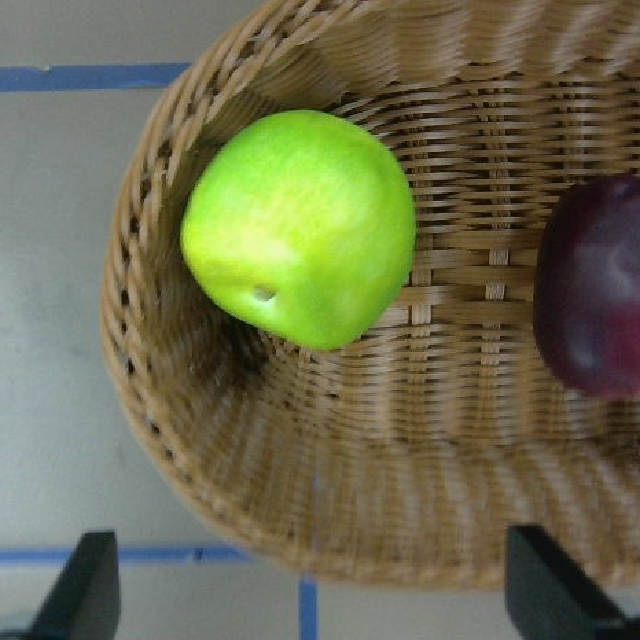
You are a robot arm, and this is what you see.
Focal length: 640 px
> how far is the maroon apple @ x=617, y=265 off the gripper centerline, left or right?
right 0.114m
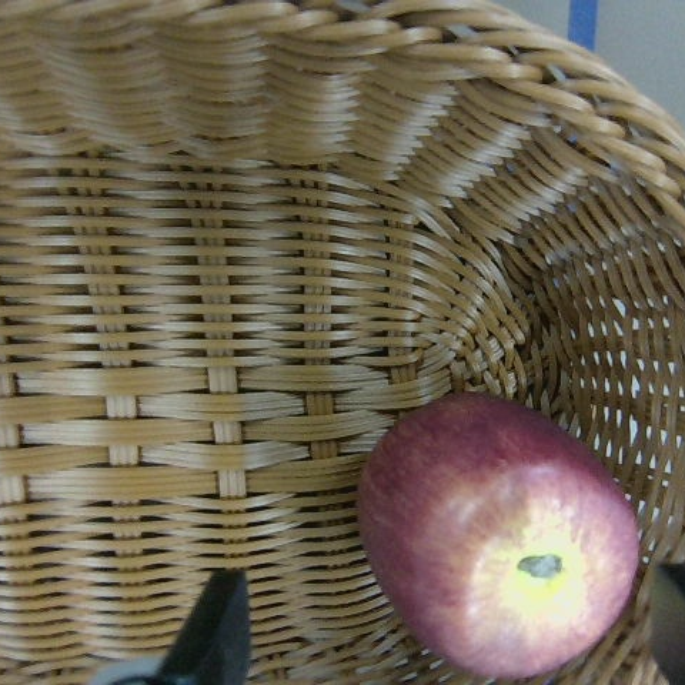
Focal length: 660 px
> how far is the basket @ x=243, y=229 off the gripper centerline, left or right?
left 0.059m
